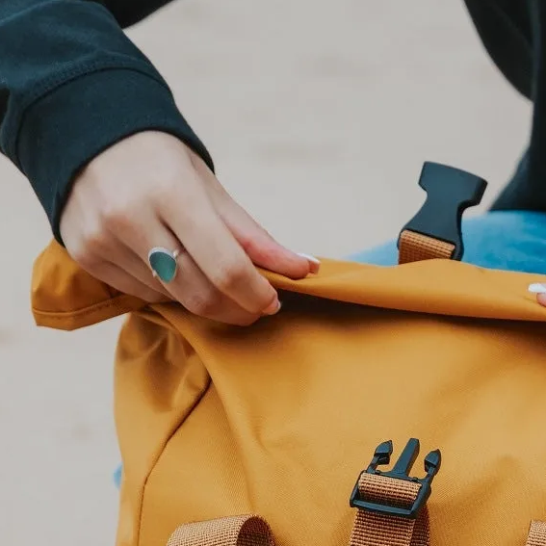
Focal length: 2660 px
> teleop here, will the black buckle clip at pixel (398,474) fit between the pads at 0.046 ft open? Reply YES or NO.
NO
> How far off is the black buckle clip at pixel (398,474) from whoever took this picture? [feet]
~4 ft
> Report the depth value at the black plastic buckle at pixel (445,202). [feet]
~4 ft
